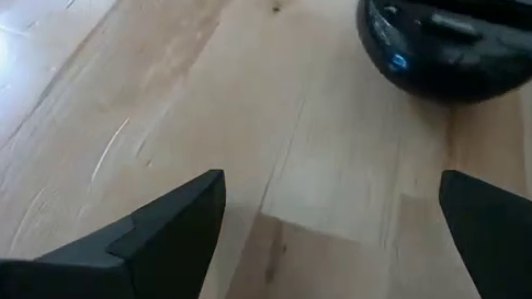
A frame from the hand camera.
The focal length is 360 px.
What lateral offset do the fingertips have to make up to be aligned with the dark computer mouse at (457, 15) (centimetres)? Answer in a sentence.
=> Laterally, the dark computer mouse at (457, 15) lies away from the gripper tips by 4.1 cm to the right.
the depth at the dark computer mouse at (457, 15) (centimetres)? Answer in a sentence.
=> Measured from the camera, the dark computer mouse at (457, 15) is 11.4 cm away.
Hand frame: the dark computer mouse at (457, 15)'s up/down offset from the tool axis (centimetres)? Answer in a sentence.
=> In the eye-in-hand camera, the up/down gap between the gripper's aim and the dark computer mouse at (457, 15) is 4.9 cm up.
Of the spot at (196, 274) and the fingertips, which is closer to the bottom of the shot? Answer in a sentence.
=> The spot at (196, 274) is nearer the bottom of the shot than the fingertips.
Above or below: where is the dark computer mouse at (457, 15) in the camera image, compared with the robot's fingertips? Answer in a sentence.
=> The dark computer mouse at (457, 15) appears above the robot's fingertips in the camera image.
